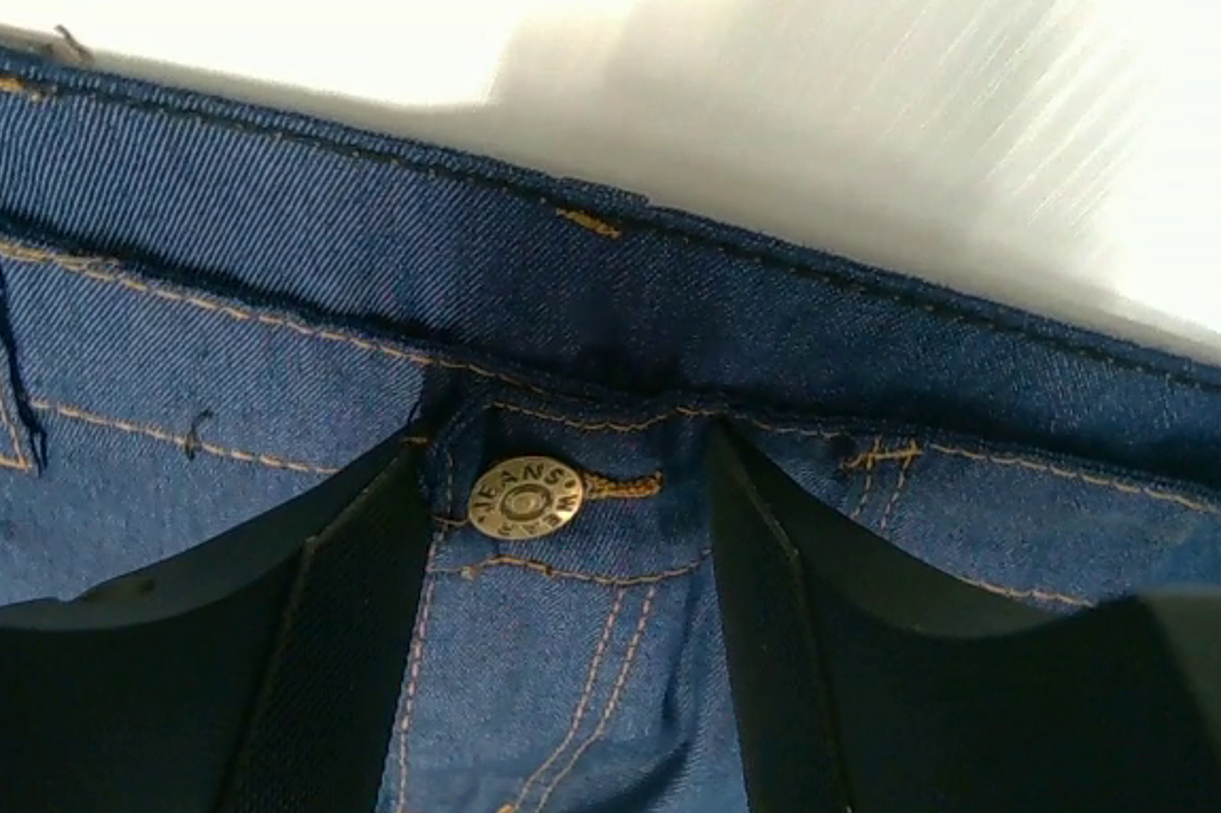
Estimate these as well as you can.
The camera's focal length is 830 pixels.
Planning a pinch grasp on the brass button at (525, 499): how wide is it?
0.7 inches

